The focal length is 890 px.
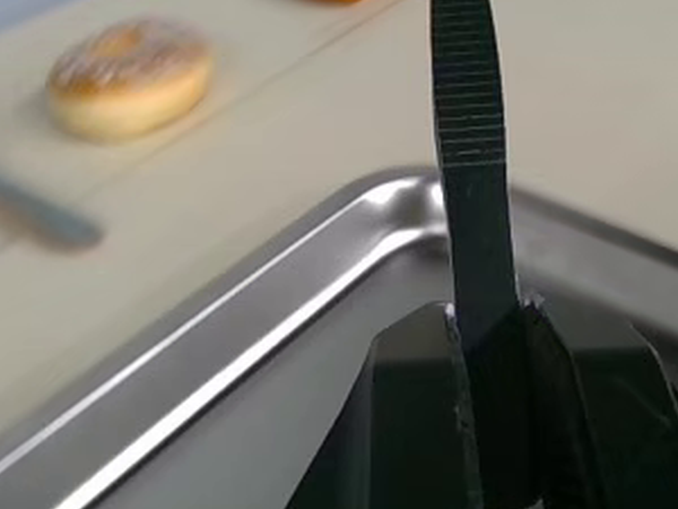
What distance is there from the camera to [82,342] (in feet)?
1.145

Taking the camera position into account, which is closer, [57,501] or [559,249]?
[57,501]

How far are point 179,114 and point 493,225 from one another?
399 mm

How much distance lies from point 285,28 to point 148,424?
0.330 meters

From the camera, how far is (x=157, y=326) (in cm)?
32.1

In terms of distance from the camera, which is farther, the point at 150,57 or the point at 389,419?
the point at 150,57

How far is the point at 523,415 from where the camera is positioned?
9.0 cm

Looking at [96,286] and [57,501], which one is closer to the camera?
[57,501]

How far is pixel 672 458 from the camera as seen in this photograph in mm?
67

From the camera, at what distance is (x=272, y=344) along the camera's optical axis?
33.2 cm

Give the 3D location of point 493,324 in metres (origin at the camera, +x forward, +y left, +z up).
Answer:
(0.096, -0.017, -0.008)

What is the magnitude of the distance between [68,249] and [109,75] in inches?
4.88

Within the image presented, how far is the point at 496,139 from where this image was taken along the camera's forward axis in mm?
104

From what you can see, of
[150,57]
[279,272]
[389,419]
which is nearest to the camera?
[389,419]

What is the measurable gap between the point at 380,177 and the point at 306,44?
199mm

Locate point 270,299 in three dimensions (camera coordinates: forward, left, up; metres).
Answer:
(0.333, 0.025, -0.017)

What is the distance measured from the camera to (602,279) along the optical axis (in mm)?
345

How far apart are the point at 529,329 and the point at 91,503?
0.227 m

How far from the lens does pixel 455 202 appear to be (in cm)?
10.2

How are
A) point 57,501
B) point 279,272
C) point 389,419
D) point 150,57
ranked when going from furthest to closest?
point 150,57
point 279,272
point 57,501
point 389,419

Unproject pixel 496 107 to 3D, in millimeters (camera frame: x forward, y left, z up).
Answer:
(107, -19, 18)

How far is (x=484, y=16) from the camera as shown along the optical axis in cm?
11.3

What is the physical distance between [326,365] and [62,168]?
20.0cm
